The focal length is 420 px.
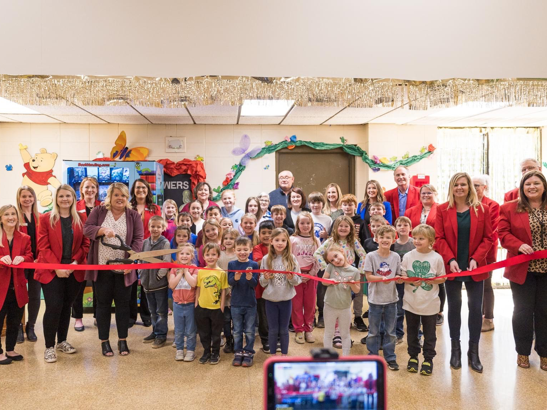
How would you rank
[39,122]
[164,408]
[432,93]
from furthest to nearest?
1. [39,122]
2. [432,93]
3. [164,408]

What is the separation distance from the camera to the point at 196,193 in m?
4.83

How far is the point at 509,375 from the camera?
3309mm

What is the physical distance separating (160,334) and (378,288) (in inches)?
81.9

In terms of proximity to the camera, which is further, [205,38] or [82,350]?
[82,350]

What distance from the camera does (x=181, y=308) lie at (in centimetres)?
354

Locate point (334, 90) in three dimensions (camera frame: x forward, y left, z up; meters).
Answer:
(3.16, -0.45, 0.84)

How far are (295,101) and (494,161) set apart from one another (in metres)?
5.18

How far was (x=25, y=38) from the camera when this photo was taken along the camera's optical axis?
2.91 metres

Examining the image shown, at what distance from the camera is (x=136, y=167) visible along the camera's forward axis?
6.10 metres

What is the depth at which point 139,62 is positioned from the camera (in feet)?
9.71

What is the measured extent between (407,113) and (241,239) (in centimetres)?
360

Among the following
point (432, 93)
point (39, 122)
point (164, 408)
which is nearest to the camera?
point (164, 408)

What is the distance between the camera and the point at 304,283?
3.94m

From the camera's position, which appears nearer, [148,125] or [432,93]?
[432,93]

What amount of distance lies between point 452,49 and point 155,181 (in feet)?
14.4

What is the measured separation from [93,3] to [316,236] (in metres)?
2.81

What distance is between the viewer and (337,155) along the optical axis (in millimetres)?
7127

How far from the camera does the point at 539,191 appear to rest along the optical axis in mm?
3295

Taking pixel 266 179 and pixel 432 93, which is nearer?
pixel 432 93

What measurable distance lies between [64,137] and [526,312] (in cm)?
654

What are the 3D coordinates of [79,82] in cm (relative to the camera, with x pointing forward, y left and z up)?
(300, 139, 87)

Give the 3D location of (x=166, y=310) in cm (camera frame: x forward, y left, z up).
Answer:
(404, 103, -101)
